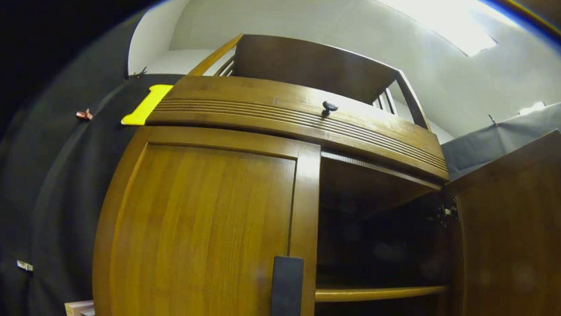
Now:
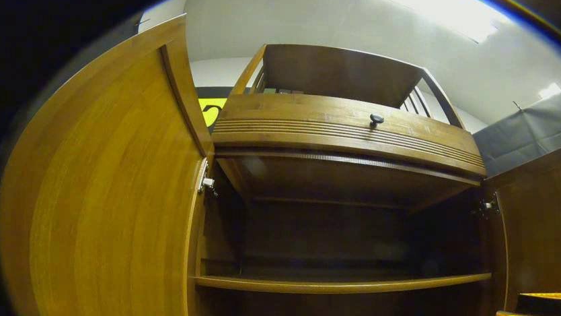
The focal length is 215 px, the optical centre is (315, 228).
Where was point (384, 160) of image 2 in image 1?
[333, 151]
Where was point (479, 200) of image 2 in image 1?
[439, 206]
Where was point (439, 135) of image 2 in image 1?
[400, 132]
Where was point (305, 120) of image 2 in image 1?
[250, 103]
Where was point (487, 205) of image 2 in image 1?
[446, 211]
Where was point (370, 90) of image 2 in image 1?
[337, 85]
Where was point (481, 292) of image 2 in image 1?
[437, 307]
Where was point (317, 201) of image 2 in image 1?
hidden
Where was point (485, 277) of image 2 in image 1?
[442, 290]
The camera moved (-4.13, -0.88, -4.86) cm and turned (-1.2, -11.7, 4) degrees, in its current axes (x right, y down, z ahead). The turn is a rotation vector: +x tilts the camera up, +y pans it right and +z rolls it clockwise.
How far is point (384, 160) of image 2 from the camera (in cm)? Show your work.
In image 1: (333, 151)
Lens distortion: too large to triangulate
Estimated depth ~ 34.5 cm
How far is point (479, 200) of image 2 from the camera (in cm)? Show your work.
In image 1: (439, 206)
Lens distortion: too large to triangulate
Estimated depth ~ 37.8 cm
